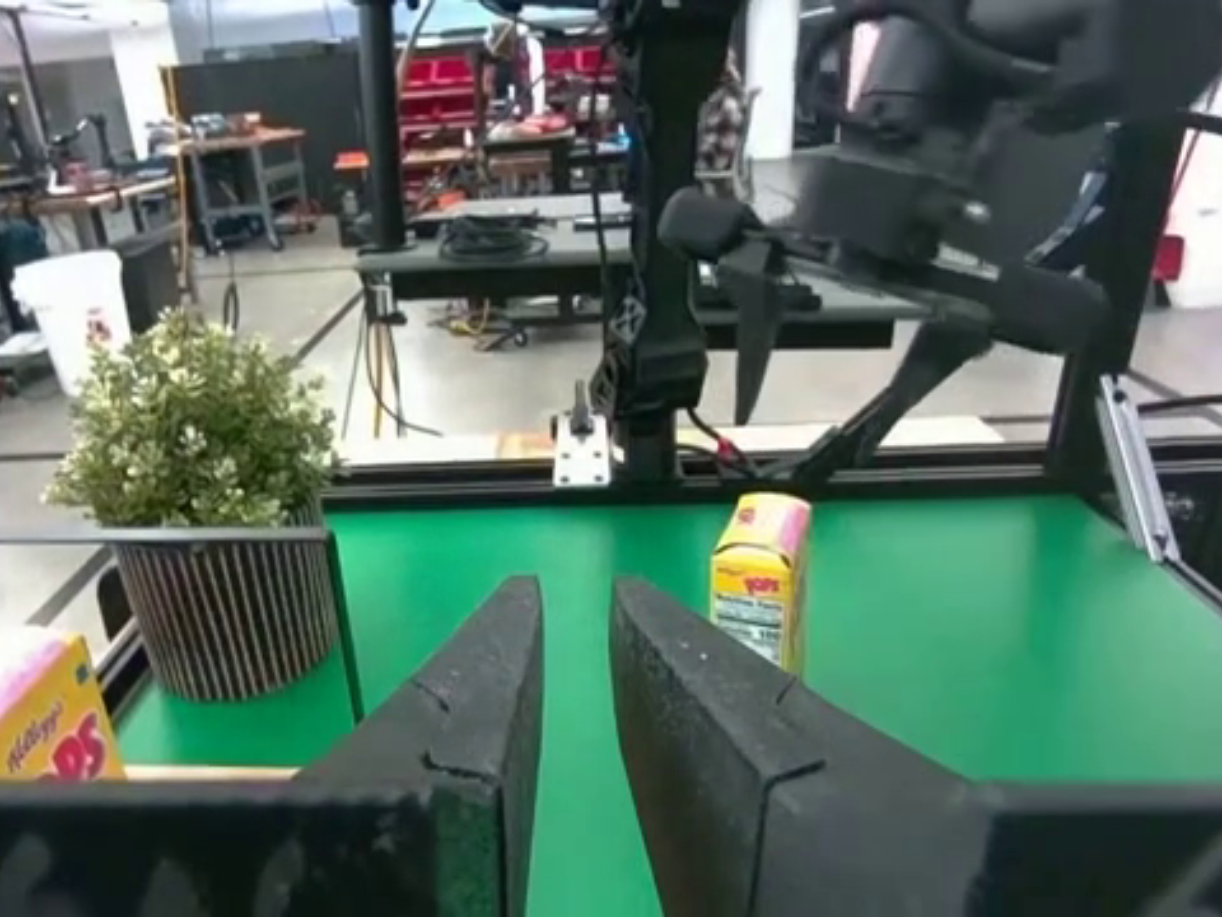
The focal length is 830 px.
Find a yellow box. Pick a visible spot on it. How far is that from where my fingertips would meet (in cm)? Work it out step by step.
Where the fingertips would meet: at (577, 610), depth ~ 11.0 cm
Yellow box: at (762, 551), depth ~ 41.6 cm
Ahead = object depth - fingertip depth = 41.6 - 11.0 = 30.6 cm
Right of the fingertips ~ 12.2 cm
Down from the fingertips ~ 2.4 cm
Straight-line distance = sqrt(ahead**2 + right**2 + down**2) = sqrt(30.6**2 + 12.2**2 + 2.4**2) = 33.0 cm
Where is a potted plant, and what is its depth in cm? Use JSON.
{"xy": [202, 454], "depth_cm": 46.4}
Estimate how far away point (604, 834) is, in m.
0.414
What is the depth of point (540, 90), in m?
4.368
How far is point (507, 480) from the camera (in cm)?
78.0
